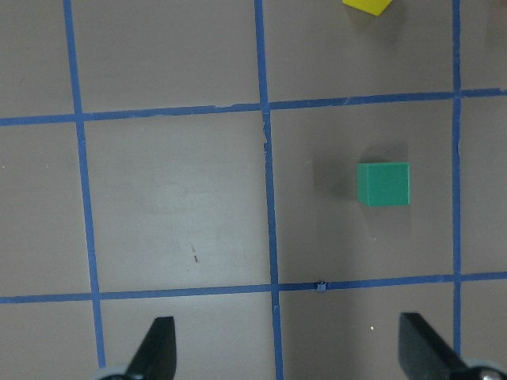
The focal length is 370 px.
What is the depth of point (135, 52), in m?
0.462
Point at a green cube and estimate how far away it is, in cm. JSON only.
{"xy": [384, 184], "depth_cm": 42.4}
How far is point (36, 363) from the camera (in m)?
0.503
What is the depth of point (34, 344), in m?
0.501
